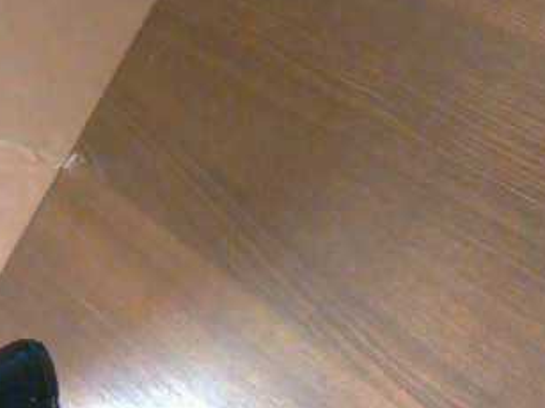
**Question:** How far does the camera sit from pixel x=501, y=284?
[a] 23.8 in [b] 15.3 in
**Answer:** b

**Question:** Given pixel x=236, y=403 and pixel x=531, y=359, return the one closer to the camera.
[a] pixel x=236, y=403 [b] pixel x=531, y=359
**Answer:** b

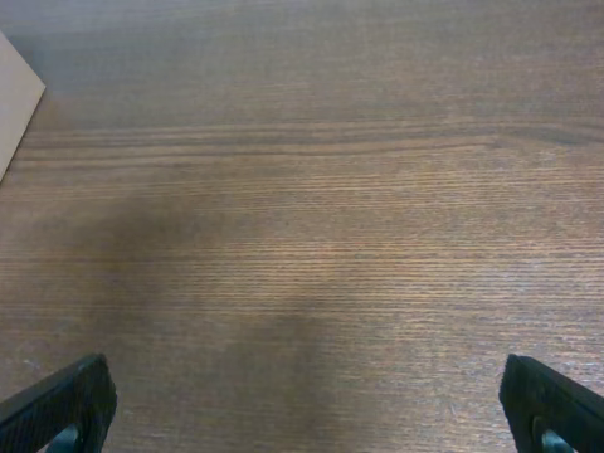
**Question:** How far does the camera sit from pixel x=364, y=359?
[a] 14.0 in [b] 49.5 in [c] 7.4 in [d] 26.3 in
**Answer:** c

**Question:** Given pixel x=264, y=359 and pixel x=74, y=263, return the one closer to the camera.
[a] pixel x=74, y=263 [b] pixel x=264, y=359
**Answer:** b

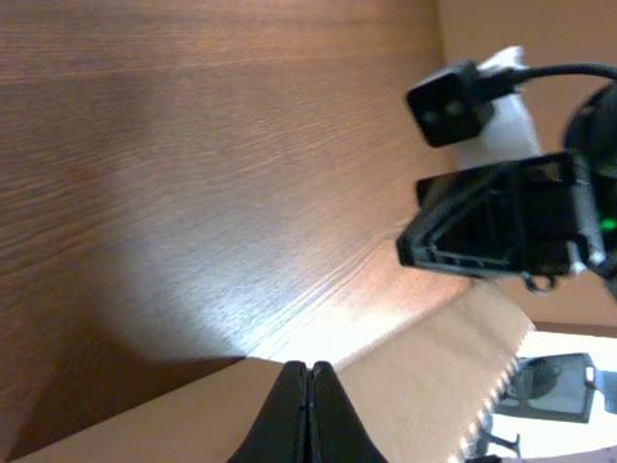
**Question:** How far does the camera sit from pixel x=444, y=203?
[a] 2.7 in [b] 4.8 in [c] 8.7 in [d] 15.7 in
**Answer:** c

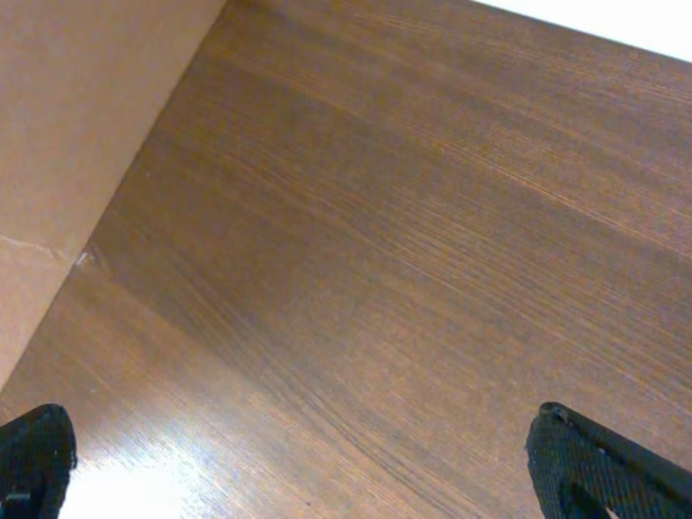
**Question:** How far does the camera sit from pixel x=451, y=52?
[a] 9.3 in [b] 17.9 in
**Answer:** b

